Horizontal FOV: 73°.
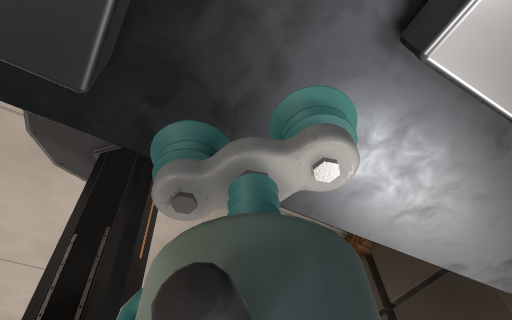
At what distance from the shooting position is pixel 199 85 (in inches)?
15.33

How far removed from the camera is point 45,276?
2.568 feet

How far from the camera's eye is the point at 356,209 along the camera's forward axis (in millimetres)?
534

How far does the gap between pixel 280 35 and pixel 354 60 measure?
0.088 meters

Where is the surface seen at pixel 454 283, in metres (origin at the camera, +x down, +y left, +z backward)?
(0.465, -0.748, -1.309)

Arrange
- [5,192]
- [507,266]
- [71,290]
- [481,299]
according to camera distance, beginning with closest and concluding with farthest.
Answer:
[507,266]
[71,290]
[481,299]
[5,192]

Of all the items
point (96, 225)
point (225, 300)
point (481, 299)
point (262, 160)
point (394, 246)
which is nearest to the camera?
point (225, 300)

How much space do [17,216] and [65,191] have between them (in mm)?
315

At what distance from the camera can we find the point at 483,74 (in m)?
0.335

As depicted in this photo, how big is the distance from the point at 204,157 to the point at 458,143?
450mm

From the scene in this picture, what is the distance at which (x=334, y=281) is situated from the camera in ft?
0.198

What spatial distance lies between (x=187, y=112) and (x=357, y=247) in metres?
1.553

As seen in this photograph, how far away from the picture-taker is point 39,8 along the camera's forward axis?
257 mm

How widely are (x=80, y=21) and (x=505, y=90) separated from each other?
394 mm

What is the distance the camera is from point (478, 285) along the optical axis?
1231mm

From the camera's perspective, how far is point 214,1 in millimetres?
336

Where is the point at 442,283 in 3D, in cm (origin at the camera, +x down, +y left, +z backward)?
(48.0, -72.4, -135.0)

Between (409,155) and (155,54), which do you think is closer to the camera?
(155,54)

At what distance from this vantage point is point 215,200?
118mm

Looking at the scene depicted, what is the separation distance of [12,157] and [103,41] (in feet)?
4.894

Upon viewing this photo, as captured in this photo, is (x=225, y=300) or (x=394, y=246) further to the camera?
(x=394, y=246)

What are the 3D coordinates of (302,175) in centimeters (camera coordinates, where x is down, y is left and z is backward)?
(0.5, -1.5, -11.2)

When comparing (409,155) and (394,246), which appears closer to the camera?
(409,155)
